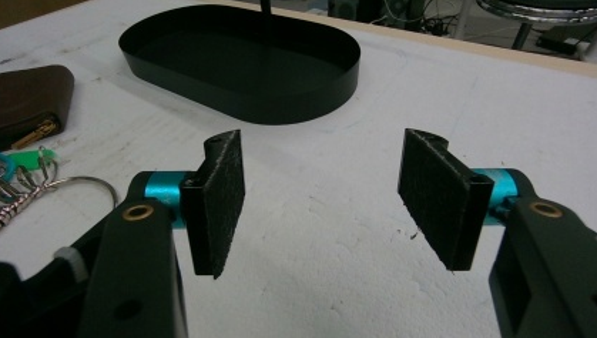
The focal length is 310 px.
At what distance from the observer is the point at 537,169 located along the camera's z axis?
21.9 centimetres

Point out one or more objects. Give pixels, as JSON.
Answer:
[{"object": "key ring", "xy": [60, 187]}]

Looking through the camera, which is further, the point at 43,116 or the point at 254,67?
the point at 254,67

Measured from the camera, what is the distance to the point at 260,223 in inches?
7.90

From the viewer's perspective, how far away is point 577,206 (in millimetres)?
195

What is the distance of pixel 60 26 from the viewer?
48.5 cm

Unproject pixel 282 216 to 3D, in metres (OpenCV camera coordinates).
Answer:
(-0.010, 0.031, 0.203)

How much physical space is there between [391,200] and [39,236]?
0.23m

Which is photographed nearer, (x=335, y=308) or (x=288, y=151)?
(x=335, y=308)

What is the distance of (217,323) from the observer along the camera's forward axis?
159 millimetres

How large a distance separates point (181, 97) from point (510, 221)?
12.05 inches

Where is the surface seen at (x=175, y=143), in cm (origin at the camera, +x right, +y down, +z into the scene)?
(-10.4, -2.2, 26.2)

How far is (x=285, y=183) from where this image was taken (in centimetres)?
22.4

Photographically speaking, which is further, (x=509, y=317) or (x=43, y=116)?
(x=43, y=116)

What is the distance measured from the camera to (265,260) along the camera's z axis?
7.17 inches

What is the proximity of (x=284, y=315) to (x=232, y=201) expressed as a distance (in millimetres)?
91

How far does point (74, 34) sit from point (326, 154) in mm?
454

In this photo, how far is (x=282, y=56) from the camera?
363 millimetres
